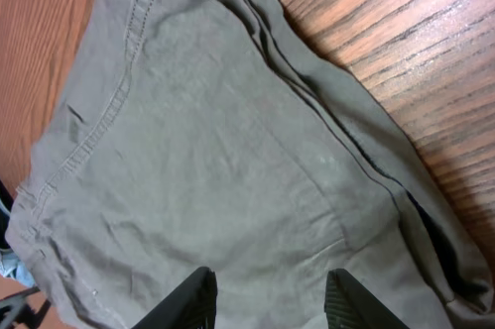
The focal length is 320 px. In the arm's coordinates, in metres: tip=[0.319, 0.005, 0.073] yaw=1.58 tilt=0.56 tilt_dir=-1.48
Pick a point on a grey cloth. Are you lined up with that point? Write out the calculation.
Grey cloth: pixel (225, 160)
Where the gripper would land: (358, 177)
Gap right in the picture ≈ -0.083 m
Gap up in the picture ≈ -0.013 m (as if seen from straight overhead; perspective puts the point's pixel above the landing spot)
Picture right, in the arm's axes = (cos(yaw), sin(yaw)) = (cos(1.58), sin(1.58)) = (-0.009, 1.000)
Picture up, in the arm's axes = (-sin(yaw), cos(yaw)) = (-1.000, -0.009)
Move = gap right · picture right + gap up · picture up = -0.083 · (-0.009, 1.000) + (-0.013) · (-1.000, -0.009) = (0.014, -0.083) m
Target = tip + move = (0.319, 0.005) + (0.014, -0.083) = (0.333, -0.078) m
Distance to move = √(0.014² + (-0.083)²) = 0.084 m
Lined up (within 0.02 m)? 0.084 ≥ 0.02, so no
